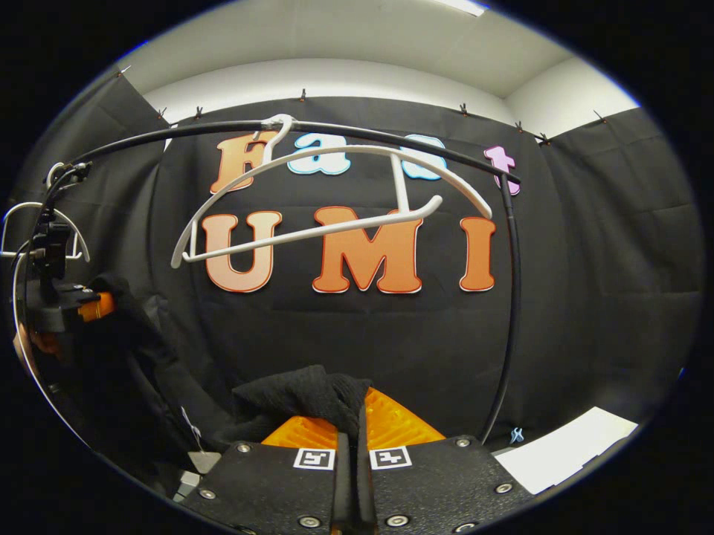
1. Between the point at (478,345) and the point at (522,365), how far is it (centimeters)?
approx. 33.5 centimeters
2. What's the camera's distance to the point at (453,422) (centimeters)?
approx. 76.0 centimeters
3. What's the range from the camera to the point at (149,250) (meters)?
approx. 0.673 meters
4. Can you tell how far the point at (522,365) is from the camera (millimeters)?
approx. 813 millimeters
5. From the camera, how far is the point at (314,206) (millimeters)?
approx. 843 millimeters
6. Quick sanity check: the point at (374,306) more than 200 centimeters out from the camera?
no
